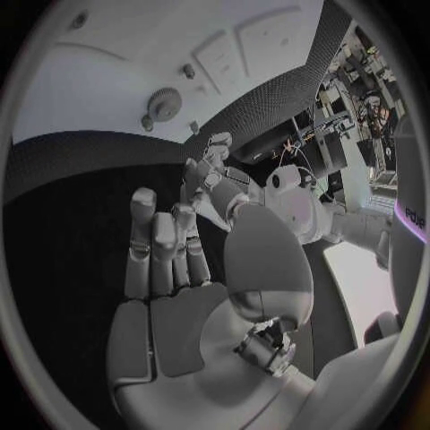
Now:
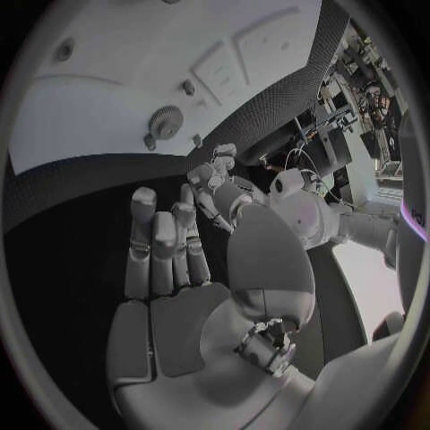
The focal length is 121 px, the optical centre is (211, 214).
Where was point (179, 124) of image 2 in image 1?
[178, 107]
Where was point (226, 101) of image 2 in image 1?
[225, 90]
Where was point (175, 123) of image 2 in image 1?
[173, 105]
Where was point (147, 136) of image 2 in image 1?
[145, 116]
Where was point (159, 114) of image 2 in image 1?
[159, 95]
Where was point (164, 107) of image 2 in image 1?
[164, 89]
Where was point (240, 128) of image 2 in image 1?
[237, 120]
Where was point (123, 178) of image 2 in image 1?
[118, 160]
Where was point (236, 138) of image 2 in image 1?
[232, 130]
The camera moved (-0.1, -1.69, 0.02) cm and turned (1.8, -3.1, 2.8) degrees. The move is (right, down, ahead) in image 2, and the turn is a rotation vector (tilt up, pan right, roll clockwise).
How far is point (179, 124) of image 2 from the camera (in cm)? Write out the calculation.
Match in image 1: (178, 107)
Lens distortion: too large to triangulate
Estimated depth ≈ 18.4 cm
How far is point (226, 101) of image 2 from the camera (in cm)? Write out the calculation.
Match in image 1: (225, 90)
Lens distortion: small
Corrected for the turn = (225, 90) rotated by (-1.8, 3.1, -2.8) degrees = (225, 96)
Disparity in y = 96 − 101 = -5 px, too small to triangulate
Estimated depth ≈ 20.5 cm
